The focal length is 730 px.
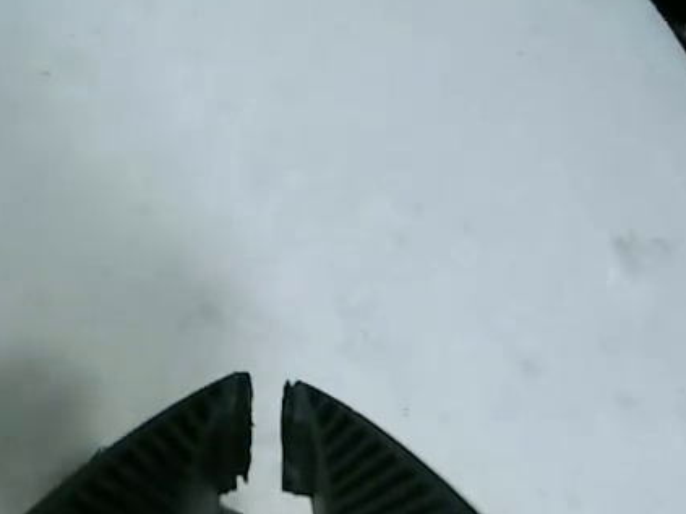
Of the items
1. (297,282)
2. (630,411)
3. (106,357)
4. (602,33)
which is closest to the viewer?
(106,357)

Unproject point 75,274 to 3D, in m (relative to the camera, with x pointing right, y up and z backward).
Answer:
(-0.056, -0.004, -0.150)

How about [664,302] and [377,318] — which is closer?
[377,318]

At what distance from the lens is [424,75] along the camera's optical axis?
225 mm

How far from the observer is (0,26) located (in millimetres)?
161

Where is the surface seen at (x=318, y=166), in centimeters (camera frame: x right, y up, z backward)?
(-0.6, 2.4, -19.3)

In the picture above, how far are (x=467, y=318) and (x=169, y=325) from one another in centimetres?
8.4

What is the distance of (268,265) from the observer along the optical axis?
0.175 meters

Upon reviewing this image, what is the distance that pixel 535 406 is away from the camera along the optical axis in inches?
7.96

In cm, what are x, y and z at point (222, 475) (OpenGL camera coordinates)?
(-2.0, -3.6, -11.9)

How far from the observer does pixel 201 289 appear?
6.43 inches

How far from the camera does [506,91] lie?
242 millimetres

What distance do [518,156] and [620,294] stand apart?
0.178ft

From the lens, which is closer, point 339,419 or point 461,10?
point 339,419

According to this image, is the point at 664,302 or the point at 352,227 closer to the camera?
the point at 352,227

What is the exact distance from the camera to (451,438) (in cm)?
18.4

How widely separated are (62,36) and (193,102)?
0.033m

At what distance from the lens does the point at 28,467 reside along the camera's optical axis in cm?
13.3

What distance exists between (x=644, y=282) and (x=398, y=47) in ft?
0.362

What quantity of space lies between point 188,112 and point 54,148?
1.37 inches

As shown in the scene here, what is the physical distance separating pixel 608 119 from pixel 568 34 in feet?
0.112

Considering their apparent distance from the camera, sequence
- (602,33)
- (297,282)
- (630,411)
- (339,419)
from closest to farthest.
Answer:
(339,419), (297,282), (630,411), (602,33)

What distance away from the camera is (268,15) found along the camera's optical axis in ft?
0.662
